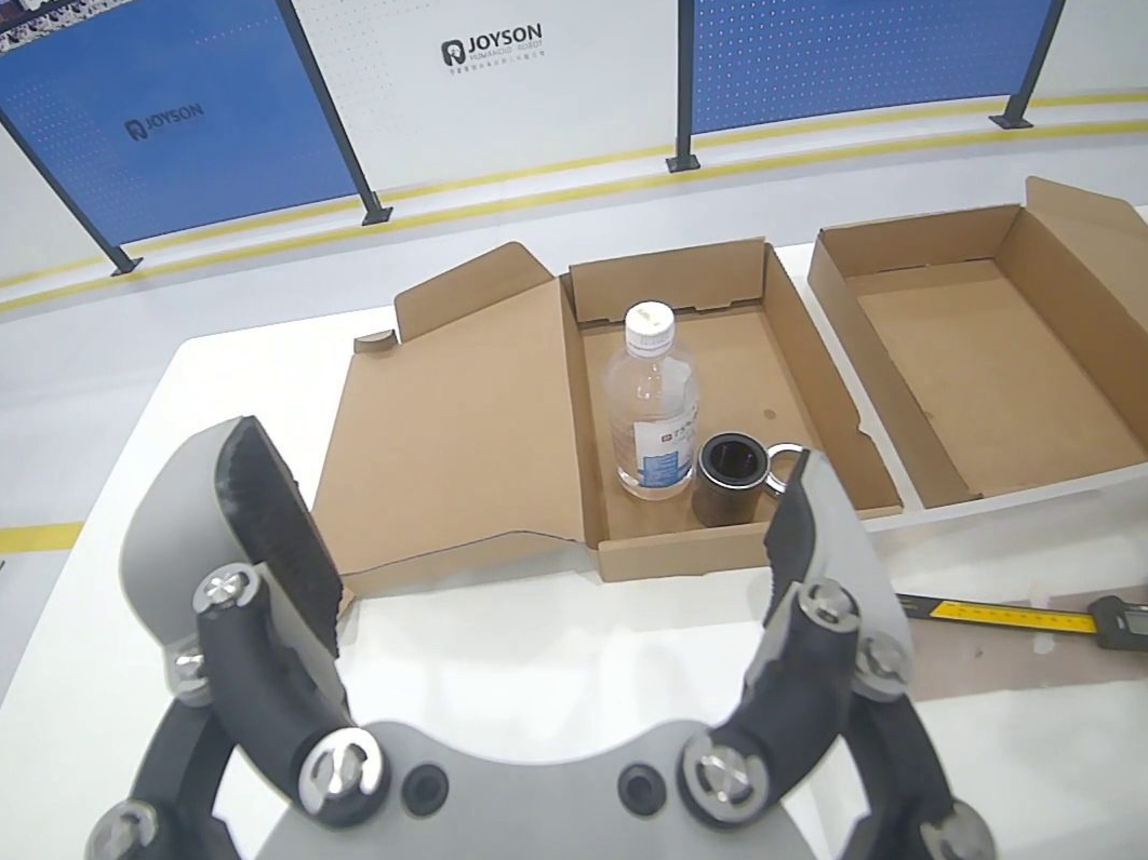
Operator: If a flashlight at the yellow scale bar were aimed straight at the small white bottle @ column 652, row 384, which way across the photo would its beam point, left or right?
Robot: left
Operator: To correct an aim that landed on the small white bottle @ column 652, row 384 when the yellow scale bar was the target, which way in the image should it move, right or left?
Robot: right
